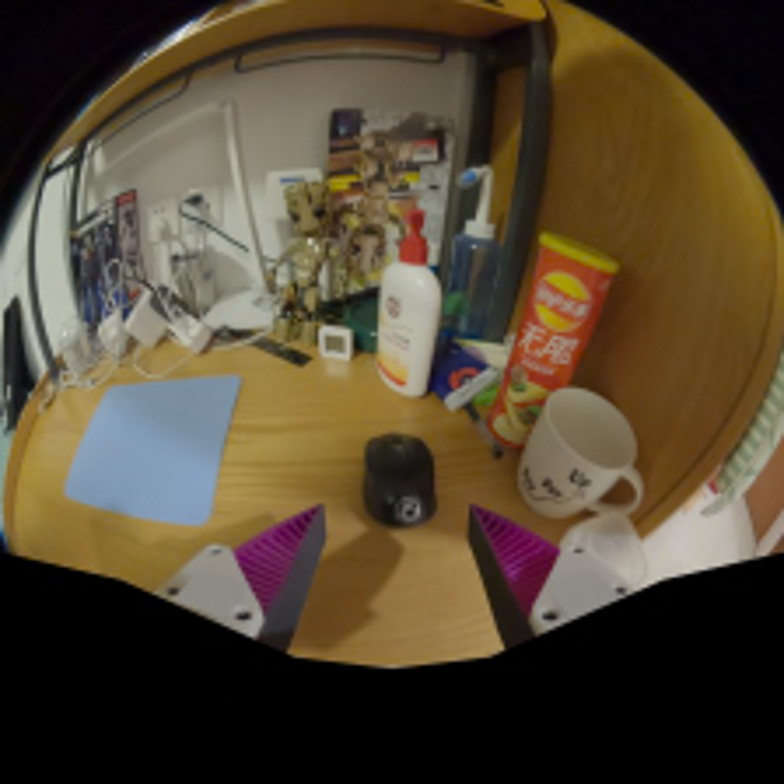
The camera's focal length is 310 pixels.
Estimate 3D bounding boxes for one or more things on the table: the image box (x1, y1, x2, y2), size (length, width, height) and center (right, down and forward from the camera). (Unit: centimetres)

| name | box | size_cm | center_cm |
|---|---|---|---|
| black computer mouse | [364, 434, 438, 528] | [7.8, 5.6, 3.8] | [0.6, 7.6, 24.8] |

